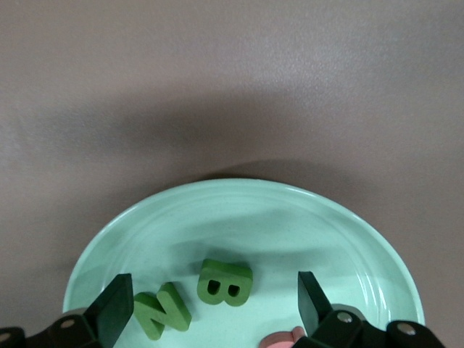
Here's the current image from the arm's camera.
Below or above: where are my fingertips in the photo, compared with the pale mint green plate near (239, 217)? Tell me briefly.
In the photo, the fingertips are below the pale mint green plate near (239, 217).
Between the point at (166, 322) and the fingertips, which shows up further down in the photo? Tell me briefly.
The point at (166, 322) is further down in the photo.
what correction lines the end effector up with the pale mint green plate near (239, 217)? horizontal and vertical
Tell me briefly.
0.6 in right and 1.4 in up, then it's aligned.
